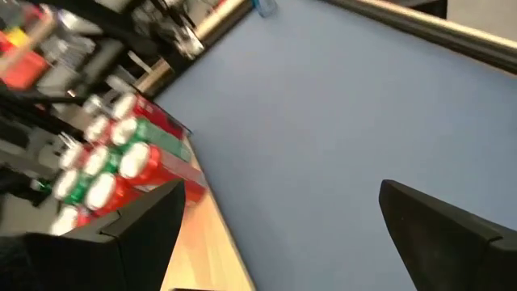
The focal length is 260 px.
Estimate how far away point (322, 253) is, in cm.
34.0
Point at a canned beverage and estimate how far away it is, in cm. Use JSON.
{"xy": [133, 130], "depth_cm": 40.0}
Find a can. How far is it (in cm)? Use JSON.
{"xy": [151, 166], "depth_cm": 34.8}
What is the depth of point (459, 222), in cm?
6.9
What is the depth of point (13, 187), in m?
0.732
